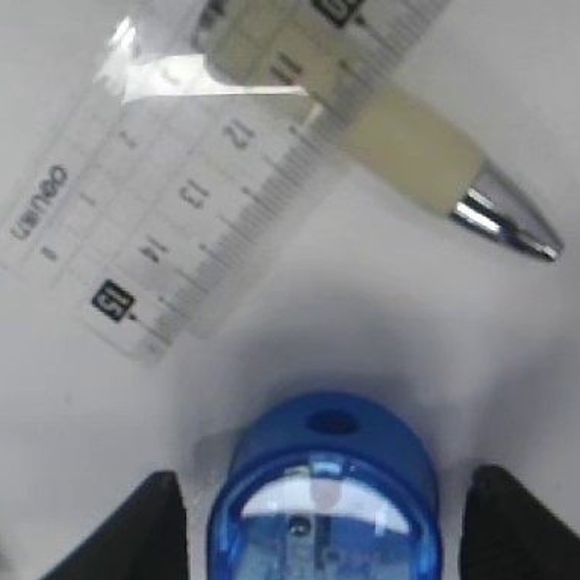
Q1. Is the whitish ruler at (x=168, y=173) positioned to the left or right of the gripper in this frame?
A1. left

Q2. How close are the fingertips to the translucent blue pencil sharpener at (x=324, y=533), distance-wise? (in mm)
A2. 10

